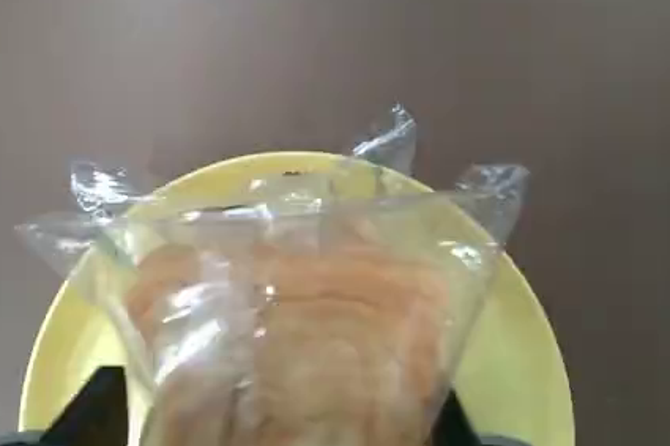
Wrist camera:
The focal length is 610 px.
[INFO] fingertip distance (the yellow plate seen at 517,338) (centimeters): 10
